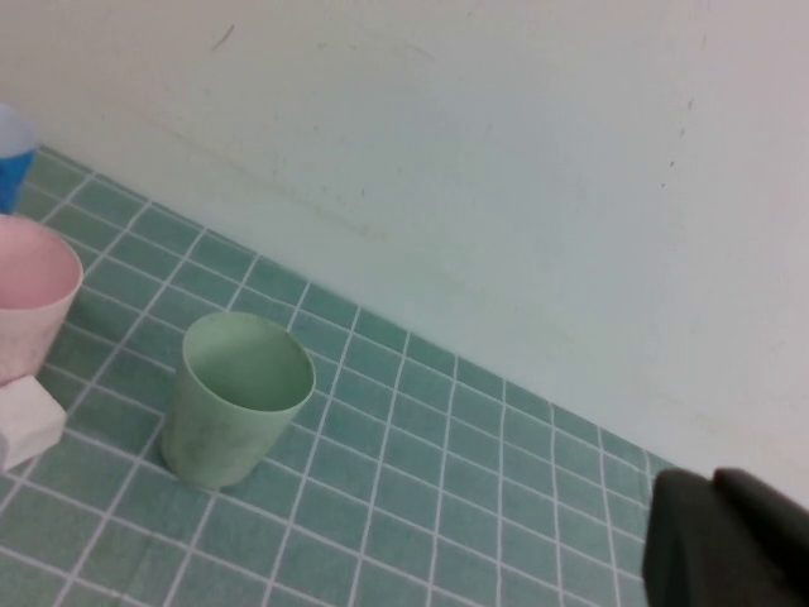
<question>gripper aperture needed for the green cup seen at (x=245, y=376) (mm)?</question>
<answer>68</answer>
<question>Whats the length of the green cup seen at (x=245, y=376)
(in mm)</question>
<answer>106</answer>
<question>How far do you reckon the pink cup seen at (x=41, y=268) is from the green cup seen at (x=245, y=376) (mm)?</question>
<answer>134</answer>
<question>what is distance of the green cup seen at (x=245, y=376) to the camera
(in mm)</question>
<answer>487</answer>
